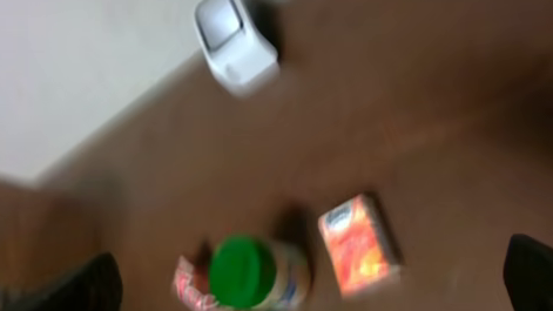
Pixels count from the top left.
The estimated depth of the spot at (235, 216) from the camera is 0.49 metres.
From the camera's viewpoint, the closer of the spot at (274, 97) and the spot at (499, 61) is the spot at (499, 61).
The spot at (463, 296) sits 0.30 metres from the camera.
The spot at (311, 301) appears at a camera distance of 0.39 metres.
The distance from the camera to the spot at (294, 8) is 0.55 metres.
The camera is separated from the spot at (130, 265) by 0.60 metres.
Going straight from the spot at (499, 61) to the spot at (235, 216) covers 0.34 metres.
